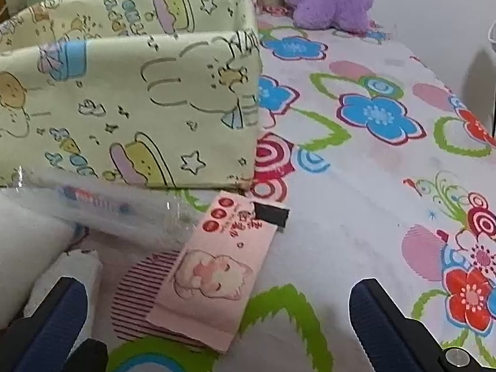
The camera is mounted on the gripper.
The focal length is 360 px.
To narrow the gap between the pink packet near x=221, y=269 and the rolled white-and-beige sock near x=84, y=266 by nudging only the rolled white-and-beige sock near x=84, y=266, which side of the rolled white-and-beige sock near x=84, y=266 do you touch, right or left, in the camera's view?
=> Left.
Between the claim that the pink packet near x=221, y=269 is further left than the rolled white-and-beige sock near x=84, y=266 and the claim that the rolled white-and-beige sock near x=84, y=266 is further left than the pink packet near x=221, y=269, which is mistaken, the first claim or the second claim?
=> The first claim.
